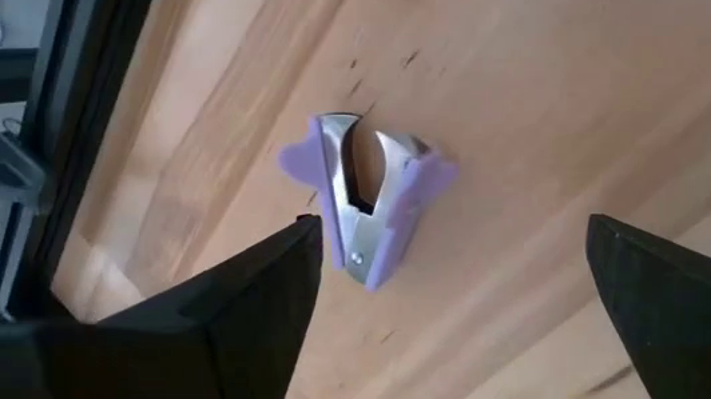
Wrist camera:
the purple staple remover at <368, 230> horizontal offset from tool tip	Left: 1 inch.
camera depth of the purple staple remover at <368, 230>	5 inches.
